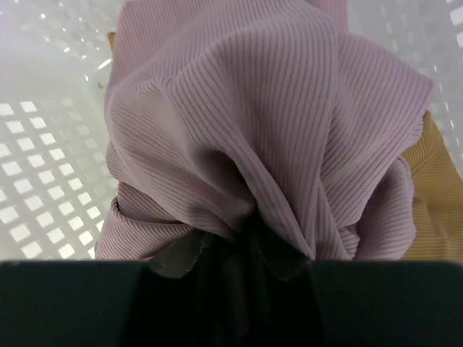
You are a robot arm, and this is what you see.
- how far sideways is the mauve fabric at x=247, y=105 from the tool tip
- From here, 0.6 centimetres right.
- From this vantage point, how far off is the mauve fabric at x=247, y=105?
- Looks like 9.8 centimetres.
